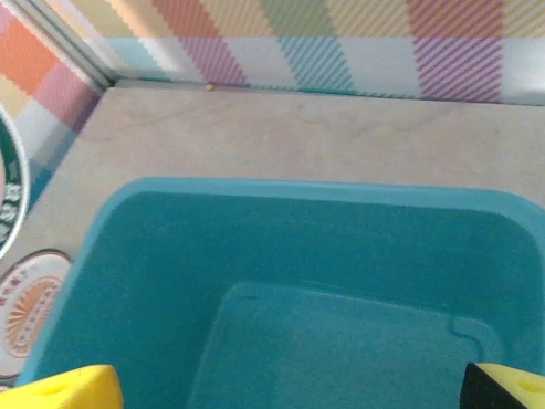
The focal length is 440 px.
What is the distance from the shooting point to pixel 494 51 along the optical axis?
42.7cm

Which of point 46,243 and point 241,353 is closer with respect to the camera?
point 241,353

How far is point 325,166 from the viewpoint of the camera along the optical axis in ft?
1.712

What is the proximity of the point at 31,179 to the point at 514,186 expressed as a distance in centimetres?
76.1

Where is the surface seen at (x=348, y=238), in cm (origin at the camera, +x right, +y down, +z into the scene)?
(5.6, 2.5, 31.6)

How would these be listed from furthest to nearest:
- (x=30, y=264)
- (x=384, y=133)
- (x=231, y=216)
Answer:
(x=30, y=264)
(x=384, y=133)
(x=231, y=216)

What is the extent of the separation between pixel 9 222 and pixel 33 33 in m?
0.570

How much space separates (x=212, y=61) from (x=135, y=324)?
0.424 m

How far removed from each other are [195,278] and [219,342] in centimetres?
8.0

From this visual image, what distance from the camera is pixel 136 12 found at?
2.090 ft

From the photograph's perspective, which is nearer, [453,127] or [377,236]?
[377,236]

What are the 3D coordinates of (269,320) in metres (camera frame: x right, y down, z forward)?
(-0.003, 0.120, 0.445)

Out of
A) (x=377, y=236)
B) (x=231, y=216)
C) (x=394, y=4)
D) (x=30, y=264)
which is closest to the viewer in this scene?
(x=377, y=236)

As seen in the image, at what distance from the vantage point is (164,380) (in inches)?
15.71

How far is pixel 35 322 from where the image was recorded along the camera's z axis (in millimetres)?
589

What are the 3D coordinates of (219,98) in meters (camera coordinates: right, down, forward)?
(-0.080, -0.159, 0.666)

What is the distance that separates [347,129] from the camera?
1.755 feet

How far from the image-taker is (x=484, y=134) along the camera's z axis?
456mm

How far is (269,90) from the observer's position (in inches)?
25.41

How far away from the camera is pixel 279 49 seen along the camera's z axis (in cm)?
56.8

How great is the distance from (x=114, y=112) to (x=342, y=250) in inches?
22.60

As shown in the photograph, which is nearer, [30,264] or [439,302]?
[439,302]

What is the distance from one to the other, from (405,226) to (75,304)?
0.250m
